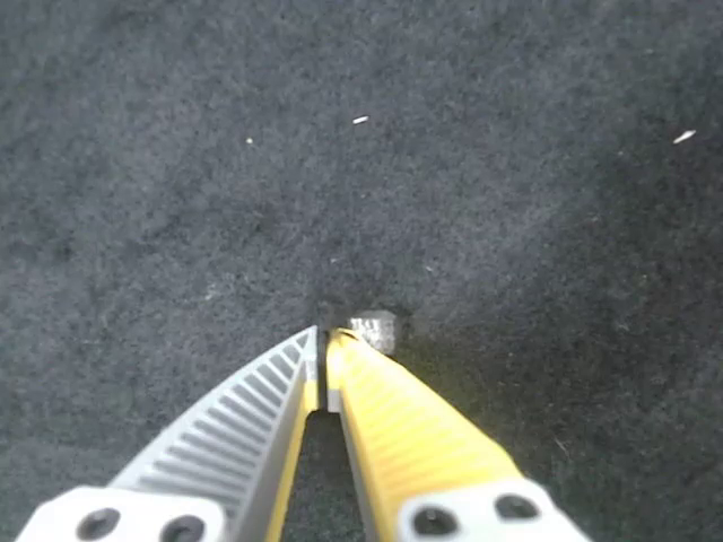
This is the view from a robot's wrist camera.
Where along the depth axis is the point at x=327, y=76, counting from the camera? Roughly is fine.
0.11 metres
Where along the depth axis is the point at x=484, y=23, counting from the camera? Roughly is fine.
0.11 metres
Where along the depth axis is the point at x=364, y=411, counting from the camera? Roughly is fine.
0.10 metres
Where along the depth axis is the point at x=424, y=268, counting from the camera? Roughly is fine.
0.12 metres
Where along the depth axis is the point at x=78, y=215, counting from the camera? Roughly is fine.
0.12 metres
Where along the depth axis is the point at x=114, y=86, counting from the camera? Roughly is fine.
0.11 metres
